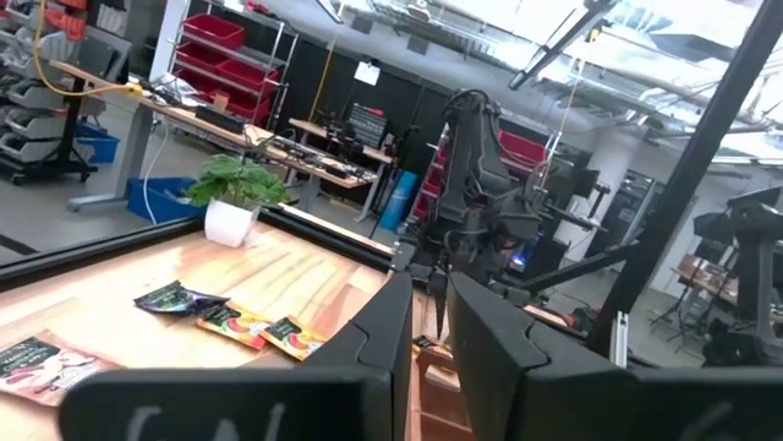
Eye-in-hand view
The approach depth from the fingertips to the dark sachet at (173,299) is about 28 centimeters.
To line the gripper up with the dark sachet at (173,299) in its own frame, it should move 25 centimeters left and 17 centimeters down.
